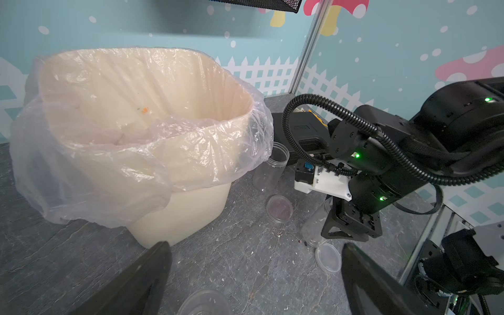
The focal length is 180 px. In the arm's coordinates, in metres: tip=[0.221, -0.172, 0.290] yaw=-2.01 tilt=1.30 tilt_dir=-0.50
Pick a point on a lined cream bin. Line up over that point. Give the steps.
Lined cream bin: pixel (140, 102)
Where the gripper would land: below the image
Error right in the image ≈ -0.188 m
Error up in the image ≈ 0.249 m
Image right, in the arm's axes = (cos(yaw), sin(yaw)) = (cos(-2.01), sin(-2.01)) = (-0.425, -0.905)
Image up, in the arm's axes = (-sin(yaw), cos(yaw)) = (0.905, -0.425)
Move = error right · image right + error up · image up = -0.188 · (-0.425, -0.905) + 0.249 · (0.905, -0.425) = (0.305, 0.064) m
Goal = tip + move = (0.221, -0.172) + (0.305, 0.064) = (0.526, -0.108) m
Distance to move = √(0.305² + 0.064²) = 0.312 m
Lined up already (within 0.02 m)? 0.312 ≥ 0.02, so no
